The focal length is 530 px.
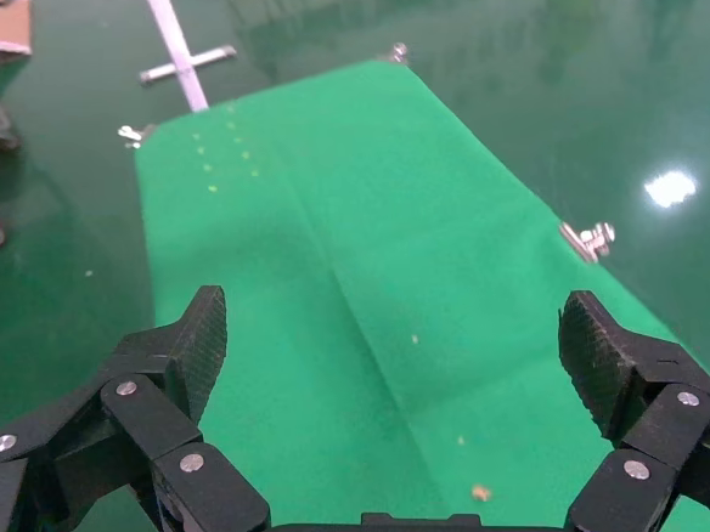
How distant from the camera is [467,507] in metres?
0.484

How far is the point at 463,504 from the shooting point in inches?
19.16

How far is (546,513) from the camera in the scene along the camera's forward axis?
46.7cm

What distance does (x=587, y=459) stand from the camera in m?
0.489
